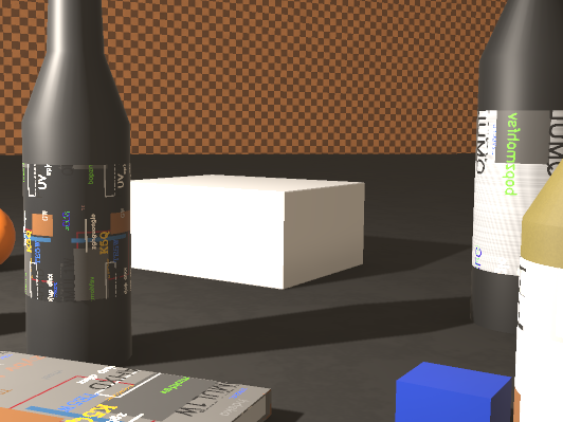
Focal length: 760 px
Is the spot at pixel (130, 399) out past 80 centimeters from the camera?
No.
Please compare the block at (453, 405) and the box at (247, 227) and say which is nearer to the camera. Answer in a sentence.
Checking the block at (453, 405) against the box at (247, 227), the one with less depth is the block.
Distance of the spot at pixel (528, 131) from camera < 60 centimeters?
Yes.
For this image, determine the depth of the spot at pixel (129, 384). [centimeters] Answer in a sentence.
The camera is separated from the spot at pixel (129, 384) by 36.7 centimeters.
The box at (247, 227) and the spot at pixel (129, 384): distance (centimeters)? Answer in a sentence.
The box at (247, 227) and the spot at pixel (129, 384) are 30.8 centimeters apart.
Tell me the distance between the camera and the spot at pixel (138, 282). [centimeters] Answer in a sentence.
Seen from the camera, the spot at pixel (138, 282) lies at a depth of 67.2 centimeters.
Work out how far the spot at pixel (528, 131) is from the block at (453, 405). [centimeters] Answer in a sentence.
As the crow flies, the spot at pixel (528, 131) to the block at (453, 405) is 23.4 centimeters.
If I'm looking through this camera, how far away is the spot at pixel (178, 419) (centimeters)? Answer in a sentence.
The spot at pixel (178, 419) has a depth from the camera of 32.3 centimeters.
